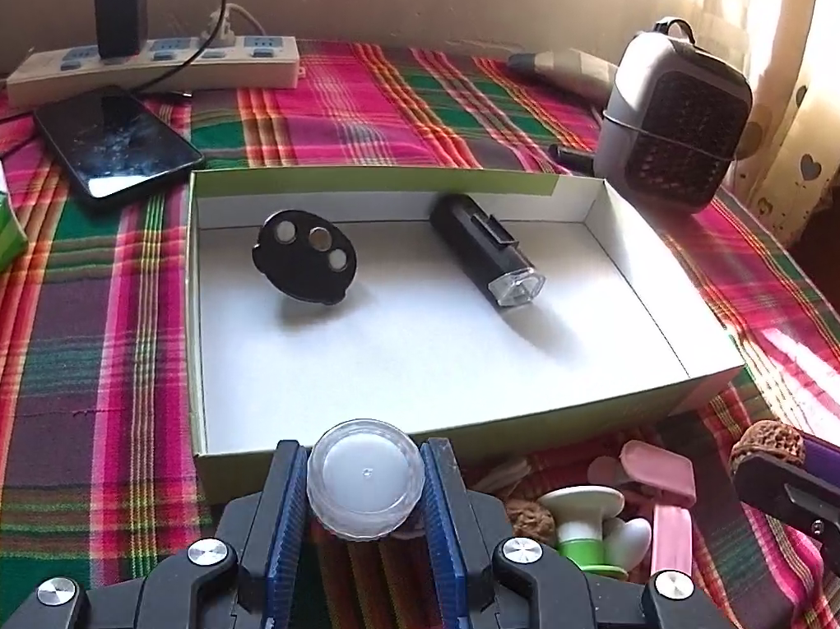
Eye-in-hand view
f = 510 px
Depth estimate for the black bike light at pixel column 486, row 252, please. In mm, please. Roughly 238 millimeters from the viewpoint.
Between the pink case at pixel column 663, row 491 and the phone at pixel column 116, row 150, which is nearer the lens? The nearer one is the pink case.
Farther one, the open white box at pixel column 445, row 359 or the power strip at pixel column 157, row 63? The power strip is the more distant one.
